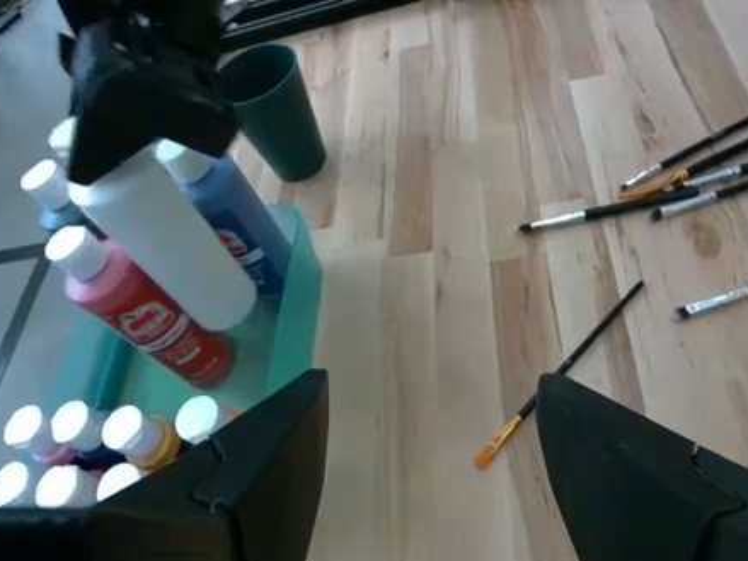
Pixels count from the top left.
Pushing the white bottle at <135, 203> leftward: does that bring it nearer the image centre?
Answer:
No.
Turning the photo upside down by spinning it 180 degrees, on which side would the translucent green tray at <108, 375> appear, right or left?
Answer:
Right.
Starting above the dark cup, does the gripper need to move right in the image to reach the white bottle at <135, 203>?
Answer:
No.
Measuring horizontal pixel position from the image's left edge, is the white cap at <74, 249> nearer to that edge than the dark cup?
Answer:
Yes.
